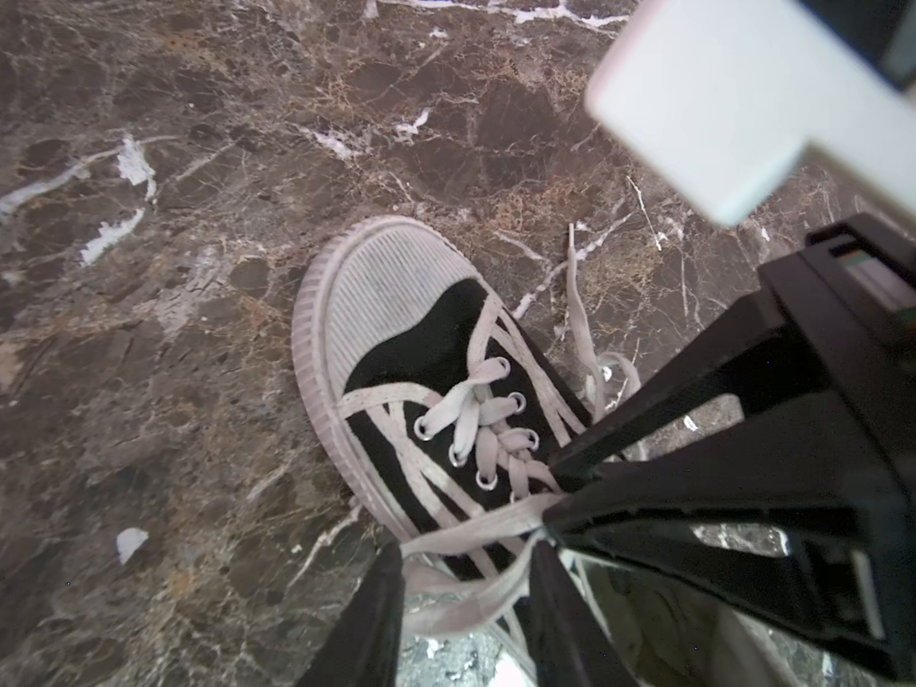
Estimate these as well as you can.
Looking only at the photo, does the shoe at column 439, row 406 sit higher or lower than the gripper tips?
higher

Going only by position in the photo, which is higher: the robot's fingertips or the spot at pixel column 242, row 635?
the robot's fingertips

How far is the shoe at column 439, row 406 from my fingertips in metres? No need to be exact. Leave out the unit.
0.06

